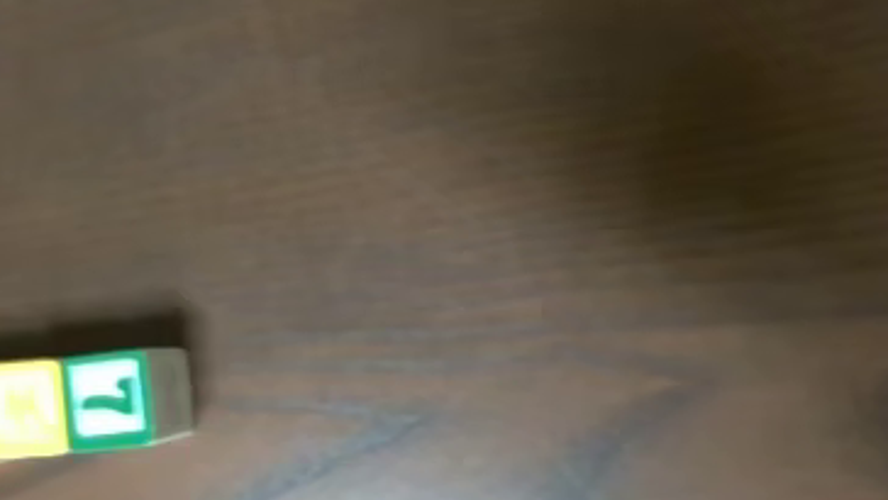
Question: Estimate the green block seen at (128,389)'s real width, not how big it looks in the image.
1) 4 centimetres
2) 7 centimetres
Answer: 1

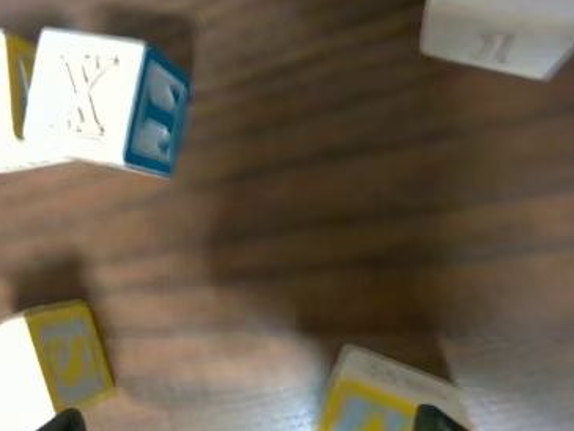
Question: Estimate the blue-faced cube seen at (110,92)'s real width, not how big it looks in the image.
1) 8 centimetres
2) 16 centimetres
3) 2 centimetres
4) 4 centimetres
Answer: 4

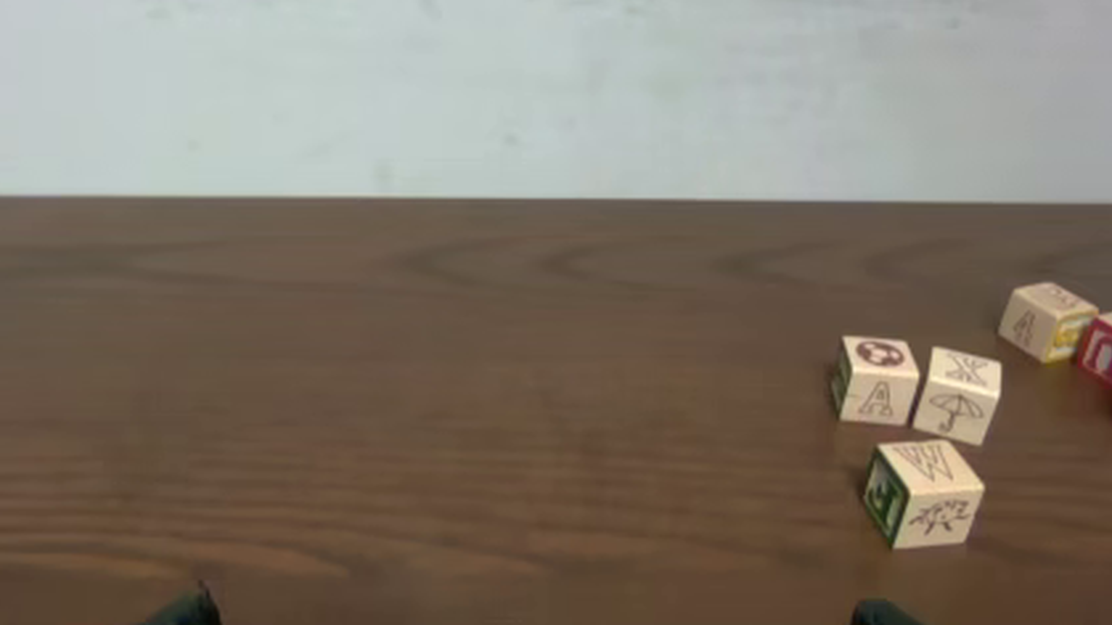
Question: Estimate the pale cube seen at (925,493)'s real width, not how big it looks in the image.
1) 2 centimetres
2) 8 centimetres
3) 4 centimetres
Answer: 3

